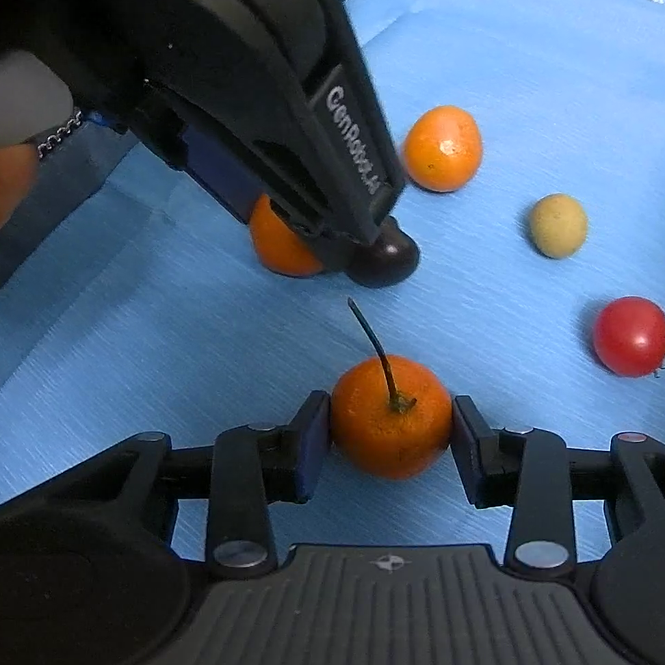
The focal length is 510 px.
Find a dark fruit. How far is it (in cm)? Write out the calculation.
Location: (390, 261)
Endpoints: (360, 285), (408, 236)
Size in pixels = sqrt((408 - 360)^2 + (285 - 236)^2) = 69 px
Actual size ≈ 2.7 cm
Depth = focal length * actual size / size in pixels = 510 * 2.7 / 69 = 20.0 cm
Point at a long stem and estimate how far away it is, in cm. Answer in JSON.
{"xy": [395, 396], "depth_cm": 12.5}
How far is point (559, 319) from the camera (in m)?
0.205
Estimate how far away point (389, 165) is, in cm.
10.9
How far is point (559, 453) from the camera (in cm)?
8.6
